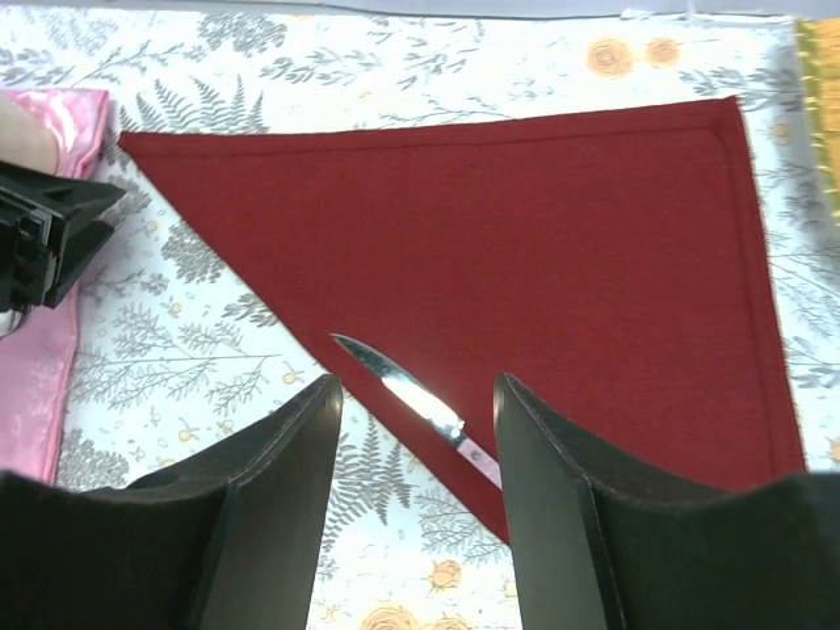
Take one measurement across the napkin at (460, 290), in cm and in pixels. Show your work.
Real span ≈ 28.2 cm
Endpoints: (451, 127), (474, 512)
Apparent span = √((474 − 451)² + (512 − 127)²) = 386 px
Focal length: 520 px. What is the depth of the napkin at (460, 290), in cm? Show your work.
Distance = focal length × real span / apparent span = 520 × 28.2 / 386 = 38.0 cm
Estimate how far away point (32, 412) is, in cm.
38.0
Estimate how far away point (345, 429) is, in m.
0.366
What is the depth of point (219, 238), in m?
0.399
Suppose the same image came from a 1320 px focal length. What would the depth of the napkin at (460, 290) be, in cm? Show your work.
Distance = focal length × real span / apparent span = 1320 × 28.2 / 386 = 96.4 cm
